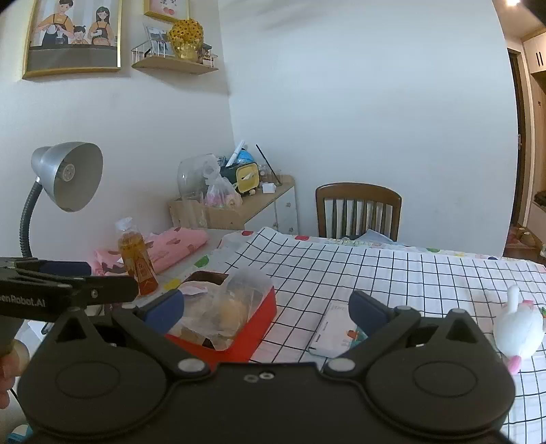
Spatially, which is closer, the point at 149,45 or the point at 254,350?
the point at 254,350

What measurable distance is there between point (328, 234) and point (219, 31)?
140.8 centimetres

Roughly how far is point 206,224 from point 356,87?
0.975m

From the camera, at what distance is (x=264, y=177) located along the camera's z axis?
1.349 m

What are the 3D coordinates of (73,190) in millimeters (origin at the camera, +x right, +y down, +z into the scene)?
(-394, -86, 399)

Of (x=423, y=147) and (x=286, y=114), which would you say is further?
(x=286, y=114)

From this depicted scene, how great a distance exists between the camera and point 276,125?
1318 millimetres

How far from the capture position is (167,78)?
2.996 ft

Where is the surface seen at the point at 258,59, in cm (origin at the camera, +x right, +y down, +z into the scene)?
(-5.7, -97.4, 118.8)

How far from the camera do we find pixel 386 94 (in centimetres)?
101.7

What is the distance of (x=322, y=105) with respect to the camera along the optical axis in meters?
1.174

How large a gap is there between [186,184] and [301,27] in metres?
1.035

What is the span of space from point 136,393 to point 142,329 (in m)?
0.030

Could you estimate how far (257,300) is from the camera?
16.16 inches

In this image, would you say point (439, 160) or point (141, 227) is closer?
point (141, 227)

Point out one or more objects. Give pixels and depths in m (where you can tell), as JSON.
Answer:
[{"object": "wooden chair", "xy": [358, 212], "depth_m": 1.274}, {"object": "white plush toy", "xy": [519, 328]}, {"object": "flat tissue pack", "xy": [336, 333], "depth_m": 0.376}, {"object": "grey desk lamp", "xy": [68, 174], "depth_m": 0.376}, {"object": "box", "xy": [259, 328], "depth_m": 0.405}]

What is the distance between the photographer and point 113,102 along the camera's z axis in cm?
70.2

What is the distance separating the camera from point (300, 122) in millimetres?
1260
